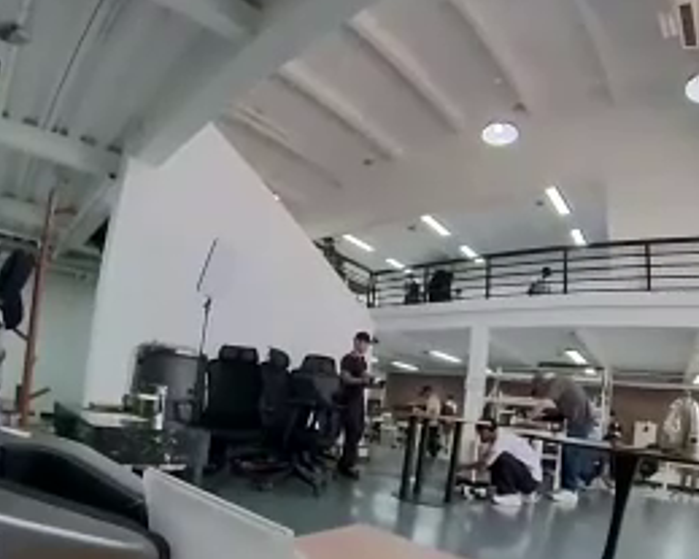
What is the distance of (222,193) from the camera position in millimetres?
3519

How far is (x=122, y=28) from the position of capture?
1878 mm

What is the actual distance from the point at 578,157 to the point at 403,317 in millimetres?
3345

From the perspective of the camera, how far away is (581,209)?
5756 millimetres

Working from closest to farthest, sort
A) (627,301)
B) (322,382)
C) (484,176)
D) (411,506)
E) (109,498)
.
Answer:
1. (109,498)
2. (411,506)
3. (322,382)
4. (627,301)
5. (484,176)

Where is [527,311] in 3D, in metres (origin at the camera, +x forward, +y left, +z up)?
(5.575, -2.460, -0.372)

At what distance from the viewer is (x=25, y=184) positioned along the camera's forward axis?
125.54 inches

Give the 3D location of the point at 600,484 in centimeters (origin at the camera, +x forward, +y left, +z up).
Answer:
(462.5, -343.4, -247.5)

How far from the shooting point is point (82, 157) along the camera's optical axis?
9.014 feet

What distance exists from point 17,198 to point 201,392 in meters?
2.870

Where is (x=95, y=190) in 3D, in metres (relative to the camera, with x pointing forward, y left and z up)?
(3.095, 2.086, 0.852)

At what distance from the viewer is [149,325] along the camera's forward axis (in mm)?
2784

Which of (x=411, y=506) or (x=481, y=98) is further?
(x=481, y=98)

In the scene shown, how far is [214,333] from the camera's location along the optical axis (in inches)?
129.70

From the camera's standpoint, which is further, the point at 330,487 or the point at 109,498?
the point at 330,487

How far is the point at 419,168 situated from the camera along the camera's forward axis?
19.914ft

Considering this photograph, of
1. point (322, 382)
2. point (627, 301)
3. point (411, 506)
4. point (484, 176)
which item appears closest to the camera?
point (411, 506)

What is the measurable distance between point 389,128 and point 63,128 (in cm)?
413.6

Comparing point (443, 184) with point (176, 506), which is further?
point (443, 184)

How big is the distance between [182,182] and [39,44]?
1.463 m

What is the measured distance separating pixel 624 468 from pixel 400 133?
204.35 inches

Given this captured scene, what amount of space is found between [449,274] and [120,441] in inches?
230.04

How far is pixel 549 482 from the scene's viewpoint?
4295 mm
